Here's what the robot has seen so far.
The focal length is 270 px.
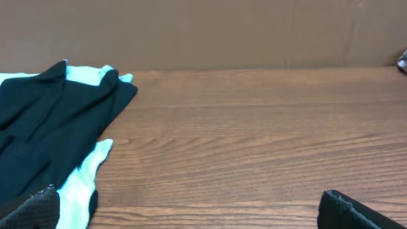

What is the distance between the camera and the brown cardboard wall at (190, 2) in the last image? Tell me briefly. Approximately 21.3 inches.
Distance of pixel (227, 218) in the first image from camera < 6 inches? nope
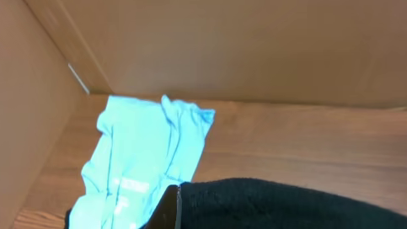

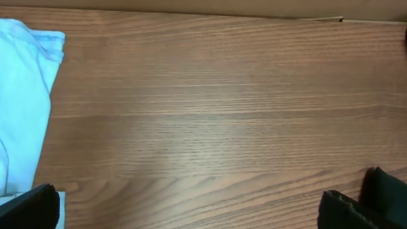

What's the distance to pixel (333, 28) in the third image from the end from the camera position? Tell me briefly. The camera is 23.8 inches from pixel (333, 28) in the third image from the end.
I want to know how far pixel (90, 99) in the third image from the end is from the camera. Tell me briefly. Roughly 17.3 inches from the viewpoint.
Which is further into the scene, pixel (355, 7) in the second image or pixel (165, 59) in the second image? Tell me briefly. The more distant is pixel (165, 59) in the second image.
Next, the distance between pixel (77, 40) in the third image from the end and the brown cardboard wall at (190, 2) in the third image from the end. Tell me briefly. About 10.0 inches, straight-line.
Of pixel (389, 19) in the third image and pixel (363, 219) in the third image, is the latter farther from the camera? nope
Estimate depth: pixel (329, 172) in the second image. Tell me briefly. Roughly 25.1 inches.
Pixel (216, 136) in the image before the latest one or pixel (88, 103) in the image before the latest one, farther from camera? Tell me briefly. It would be pixel (88, 103) in the image before the latest one.
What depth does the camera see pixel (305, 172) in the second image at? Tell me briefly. 25.3 inches or so.
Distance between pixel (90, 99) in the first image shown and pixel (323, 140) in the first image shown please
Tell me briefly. Somewhere around 14.4 inches.
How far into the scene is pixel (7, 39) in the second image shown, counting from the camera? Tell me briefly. Pixel (7, 39) in the second image shown sits about 22.8 inches away.
